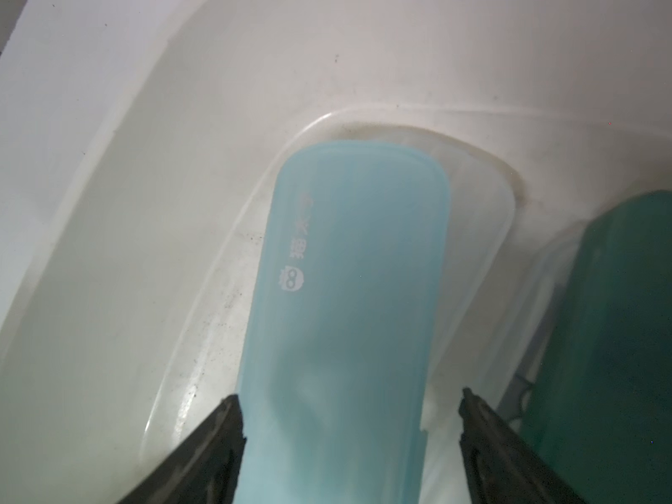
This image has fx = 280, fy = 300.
Operator: Depth ordering question: the point at (118,349) in front of the point at (108,74) relative to the camera? Format: JSON
Robot: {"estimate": true}
Operator: Depth estimate for the point at (206,279), please. (Unit: cm) Format: JSON
Robot: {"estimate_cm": 17}
Operator: Check whether the distance from the camera to the point at (30,479) exceeds 6 cm. Format: JSON
Robot: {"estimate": true}
Operator: What's farther from the viewpoint: the point at (284,204) or the point at (120,429)? Format: JSON
Robot: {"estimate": "point at (120,429)"}
